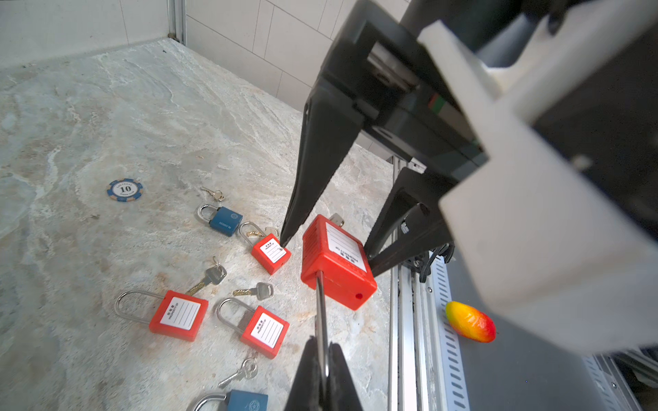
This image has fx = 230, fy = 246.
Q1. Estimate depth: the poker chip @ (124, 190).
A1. 32.5 centimeters

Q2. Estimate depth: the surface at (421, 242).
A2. 12.0 centimeters

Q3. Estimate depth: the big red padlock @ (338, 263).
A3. 11.3 centimeters

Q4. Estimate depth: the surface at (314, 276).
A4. 11.7 centimeters

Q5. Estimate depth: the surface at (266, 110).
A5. 59.6 centimeters

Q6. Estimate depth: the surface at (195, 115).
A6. 48.2 centimeters

